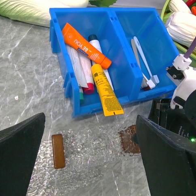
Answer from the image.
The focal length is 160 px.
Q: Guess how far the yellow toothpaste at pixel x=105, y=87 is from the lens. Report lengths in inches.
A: around 14.7 in
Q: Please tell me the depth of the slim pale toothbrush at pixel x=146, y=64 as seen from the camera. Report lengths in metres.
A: around 0.513 m
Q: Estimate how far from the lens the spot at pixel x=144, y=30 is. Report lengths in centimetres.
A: around 50.8 cm
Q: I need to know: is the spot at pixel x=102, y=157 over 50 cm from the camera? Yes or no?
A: no
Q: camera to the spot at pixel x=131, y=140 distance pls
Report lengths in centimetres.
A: around 40.7 cm
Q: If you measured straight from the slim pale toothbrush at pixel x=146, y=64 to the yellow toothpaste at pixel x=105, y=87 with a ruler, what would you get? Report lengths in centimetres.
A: around 21.3 cm
